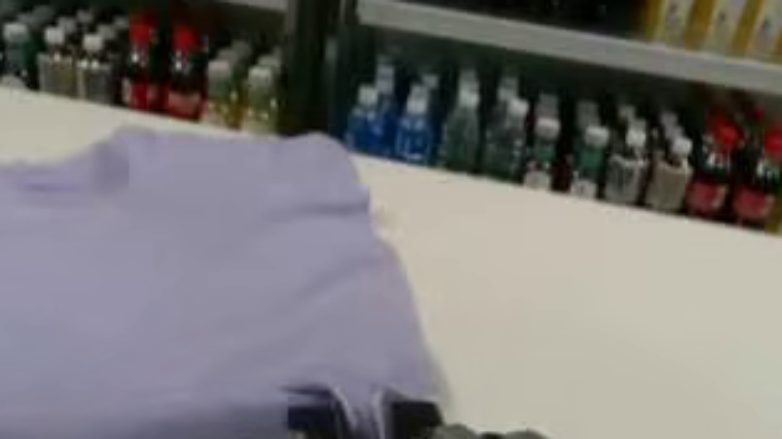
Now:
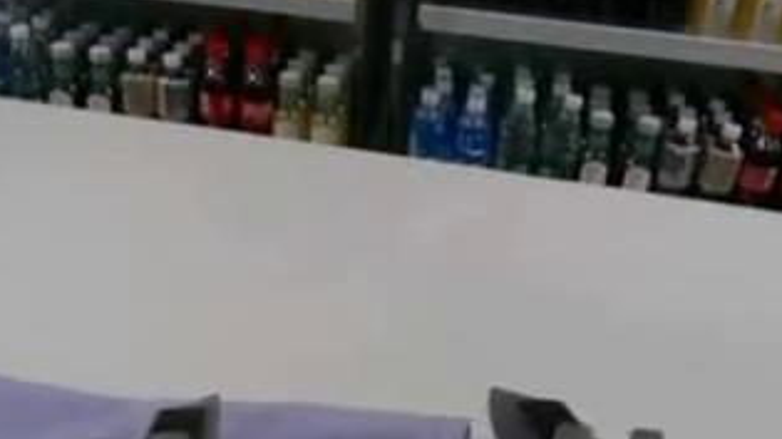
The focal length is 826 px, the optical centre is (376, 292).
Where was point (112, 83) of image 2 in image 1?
[28, 64]
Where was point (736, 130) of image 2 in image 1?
[686, 145]
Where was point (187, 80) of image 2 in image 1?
[109, 65]
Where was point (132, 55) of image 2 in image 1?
[51, 35]
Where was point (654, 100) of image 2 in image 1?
[603, 110]
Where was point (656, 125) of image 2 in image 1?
[604, 136]
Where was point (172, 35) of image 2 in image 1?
[97, 17]
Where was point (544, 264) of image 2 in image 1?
[436, 270]
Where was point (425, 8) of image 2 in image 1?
[365, 0]
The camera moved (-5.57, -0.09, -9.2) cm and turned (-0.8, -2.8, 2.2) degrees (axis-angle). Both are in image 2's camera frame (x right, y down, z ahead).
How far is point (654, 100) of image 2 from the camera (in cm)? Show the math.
Match in image 1: (603, 110)
Lens distortion: small
Without the rotation = (603, 110) rotated by (0.8, 2.8, -2.2) degrees = (640, 86)
Parallax in x = 640 - 654 = -14 px
Pixels from centre = 640 - 376 = 264 px
Depth = (focal length × move right - pixels from centre × move ahead) / parallax = (826 × (-5.57) - 264 × (-9.2)) / (-14) = (-4600.82 - (-2428.8)) / (-14) = -2172.02 / (-14) = 155.1 cm
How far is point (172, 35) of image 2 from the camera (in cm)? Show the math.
Match in image 1: (97, 17)
Lens distortion: small
Without the rotation = (97, 17) rotated by (0.8, 2.8, -2.2) degrees = (130, 19)
Parallax in x = 130 - 172 = -42 px
Pixels from centre = 130 - 376 = -246 px
Depth = (focal length × move right - pixels from centre × move ahead) / parallax = (826 × (-5.57) - (-246) × (-9.2)) / (-42) = (-4600.82 - 2263.2) / (-42) = -6864.02 / (-42) = 163.4 cm
